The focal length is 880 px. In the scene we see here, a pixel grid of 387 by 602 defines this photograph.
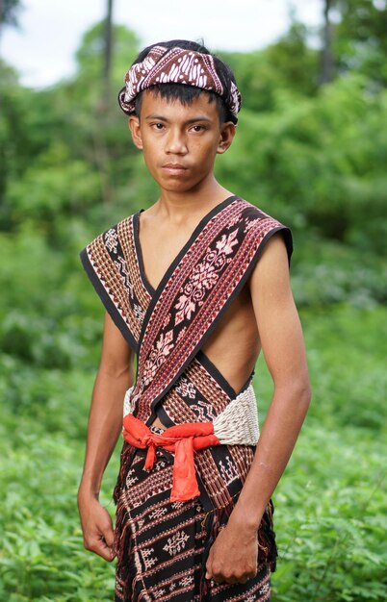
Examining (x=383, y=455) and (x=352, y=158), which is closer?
(x=383, y=455)

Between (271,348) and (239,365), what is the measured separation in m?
0.16

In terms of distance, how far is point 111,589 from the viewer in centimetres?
308

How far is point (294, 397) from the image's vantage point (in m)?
1.99

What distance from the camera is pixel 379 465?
14.6ft

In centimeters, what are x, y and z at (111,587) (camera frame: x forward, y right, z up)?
(304, -28, -99)

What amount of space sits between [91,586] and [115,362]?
1094 millimetres

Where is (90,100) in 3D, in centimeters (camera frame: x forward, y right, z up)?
(1844, -216, 419)

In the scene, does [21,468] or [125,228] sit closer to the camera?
[125,228]

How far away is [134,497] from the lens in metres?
2.19

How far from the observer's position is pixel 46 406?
22.3 ft

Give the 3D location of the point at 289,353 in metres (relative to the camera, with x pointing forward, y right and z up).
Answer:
(1.99, 0.22, -0.12)

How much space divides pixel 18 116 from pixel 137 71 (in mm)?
15982

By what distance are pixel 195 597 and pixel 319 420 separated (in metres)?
4.85

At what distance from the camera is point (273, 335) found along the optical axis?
199 cm

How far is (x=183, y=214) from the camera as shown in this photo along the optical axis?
2178 millimetres

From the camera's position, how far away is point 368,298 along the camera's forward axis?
1464 centimetres

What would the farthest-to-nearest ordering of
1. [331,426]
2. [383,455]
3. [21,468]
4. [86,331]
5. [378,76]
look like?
1. [378,76]
2. [86,331]
3. [331,426]
4. [383,455]
5. [21,468]

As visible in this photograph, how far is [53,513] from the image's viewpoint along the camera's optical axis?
3.85 metres

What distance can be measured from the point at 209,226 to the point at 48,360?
21.7ft

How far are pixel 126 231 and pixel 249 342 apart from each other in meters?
0.45

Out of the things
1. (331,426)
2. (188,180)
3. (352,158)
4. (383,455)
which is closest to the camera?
(188,180)

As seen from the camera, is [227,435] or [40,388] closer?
[227,435]
